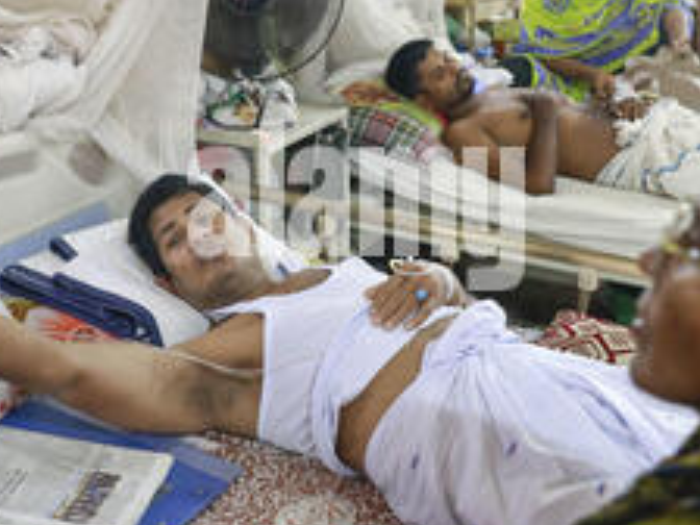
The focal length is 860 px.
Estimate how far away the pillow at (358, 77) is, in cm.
373.6
